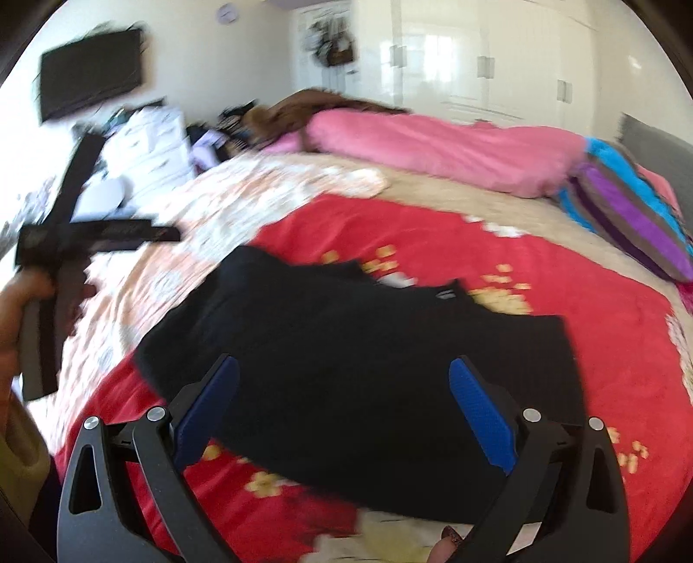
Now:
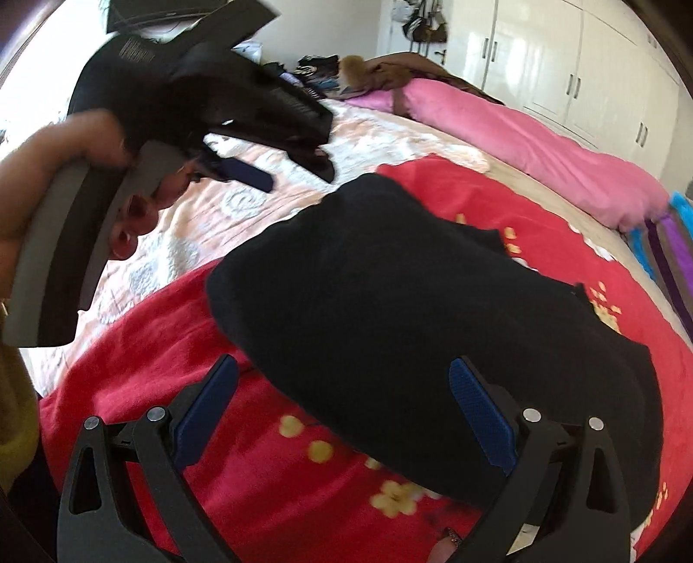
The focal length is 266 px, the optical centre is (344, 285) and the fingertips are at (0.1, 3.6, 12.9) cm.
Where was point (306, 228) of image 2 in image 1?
[187, 309]
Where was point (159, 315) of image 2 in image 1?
[117, 382]
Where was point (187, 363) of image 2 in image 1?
[136, 409]
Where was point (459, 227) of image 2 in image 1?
[321, 268]
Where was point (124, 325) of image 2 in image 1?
[98, 393]
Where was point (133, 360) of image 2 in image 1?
[107, 413]
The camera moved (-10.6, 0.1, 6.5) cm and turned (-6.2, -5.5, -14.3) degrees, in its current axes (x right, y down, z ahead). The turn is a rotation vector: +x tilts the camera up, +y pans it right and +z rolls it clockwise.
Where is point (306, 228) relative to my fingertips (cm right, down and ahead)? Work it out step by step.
In image 1: (187, 309)
Lens distortion: too large to triangulate
Estimated depth: about 18.4 cm
Right of the camera = (x - centre x) * depth / focal length = (306 - 344) * 18.4 / 266 = -2.6 cm
Down from the camera = (y - centre y) * depth / focal length = (228 - 285) * 18.4 / 266 = -3.9 cm
From the fingertips = (right, down, depth) - fingertips = (-2.6, -3.9, 18.4) - (0.1, 3.6, 12.9) = (-2.7, -7.5, 5.5) cm
Between the fingers? no
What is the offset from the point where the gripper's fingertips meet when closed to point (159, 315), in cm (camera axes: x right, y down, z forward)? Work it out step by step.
In image 1: (117, 382)
Lens distortion: too large to triangulate
Estimated depth: about 15.1 cm
Right of the camera: about -12.8 cm
Down from the camera: about 2.1 cm
From the fingertips = (right, down, depth) - fingertips = (-12.8, 2.1, 15.1) - (0.1, 3.6, 12.9) = (-12.9, -1.5, 2.2) cm
Between the fingers? no
